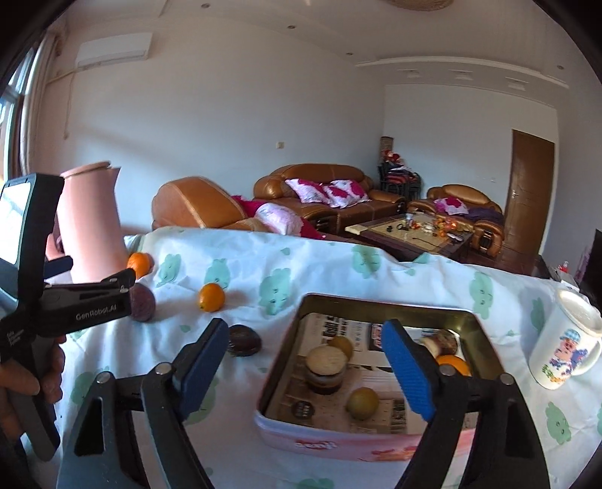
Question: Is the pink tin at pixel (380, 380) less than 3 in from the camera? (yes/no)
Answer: no

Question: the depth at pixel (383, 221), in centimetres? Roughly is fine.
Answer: Estimated at 192 cm.

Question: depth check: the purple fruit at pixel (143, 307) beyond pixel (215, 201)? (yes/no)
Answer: no

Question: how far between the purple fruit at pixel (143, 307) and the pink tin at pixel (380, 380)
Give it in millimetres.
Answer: About 275 mm.

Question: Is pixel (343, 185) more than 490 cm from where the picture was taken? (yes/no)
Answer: no

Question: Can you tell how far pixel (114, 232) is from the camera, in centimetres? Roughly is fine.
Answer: Roughly 31 cm.

